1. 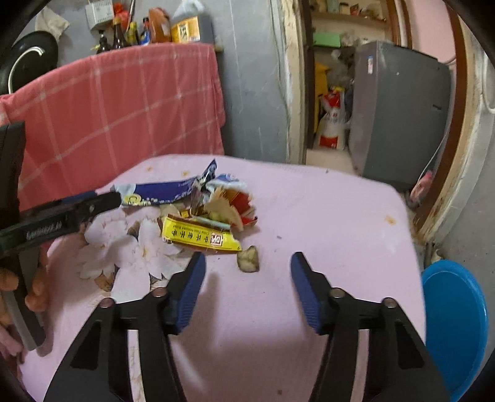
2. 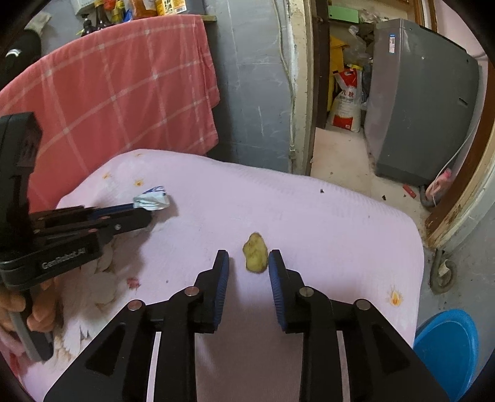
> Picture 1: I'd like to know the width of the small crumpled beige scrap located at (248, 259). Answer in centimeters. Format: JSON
{"estimate_cm": 1.7}
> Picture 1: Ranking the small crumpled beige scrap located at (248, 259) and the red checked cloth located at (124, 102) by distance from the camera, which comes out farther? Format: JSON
{"estimate": "red checked cloth"}
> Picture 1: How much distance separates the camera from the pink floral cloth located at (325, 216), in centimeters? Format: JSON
{"estimate_cm": 17.3}
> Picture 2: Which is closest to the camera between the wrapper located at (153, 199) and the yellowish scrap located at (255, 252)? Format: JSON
{"estimate": "yellowish scrap"}
